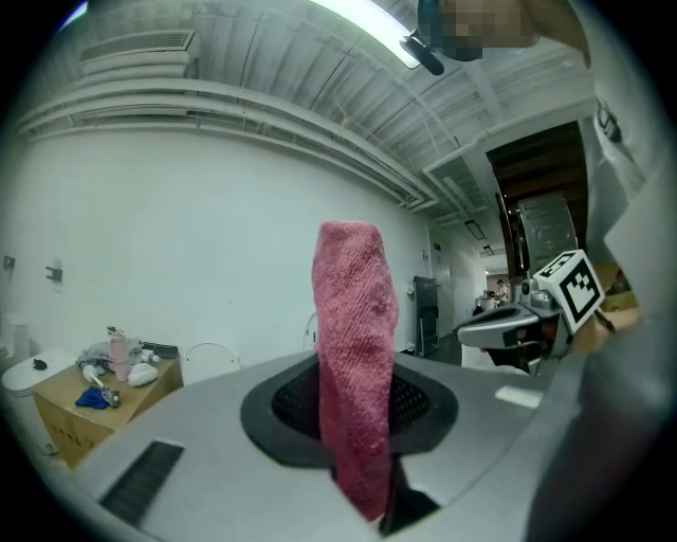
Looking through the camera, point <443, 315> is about 269.5 cm away.
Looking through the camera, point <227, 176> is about 105.5 cm away.
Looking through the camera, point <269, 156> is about 125.5 cm away.
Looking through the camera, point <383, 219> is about 198.8 cm away.
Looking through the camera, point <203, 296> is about 91.7 cm away.
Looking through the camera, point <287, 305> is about 124.4 cm away.
